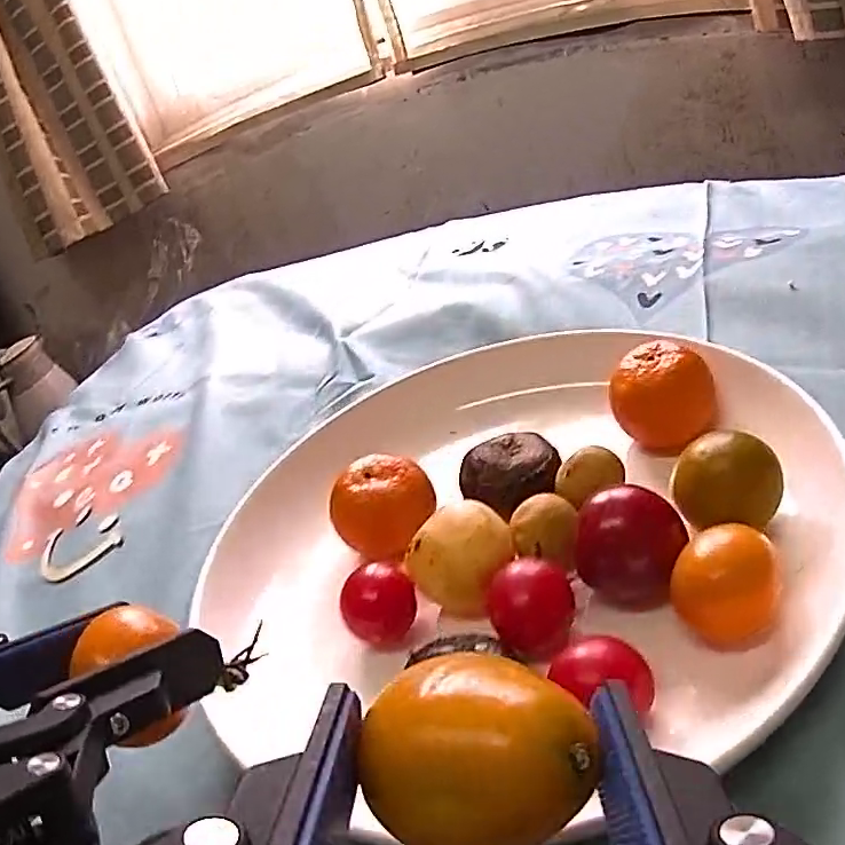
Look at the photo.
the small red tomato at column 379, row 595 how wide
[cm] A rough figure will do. 3 centimetres
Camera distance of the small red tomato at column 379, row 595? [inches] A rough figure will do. 10 inches
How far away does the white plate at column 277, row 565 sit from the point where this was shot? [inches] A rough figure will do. 12 inches
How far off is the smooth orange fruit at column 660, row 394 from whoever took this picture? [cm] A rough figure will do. 28 centimetres
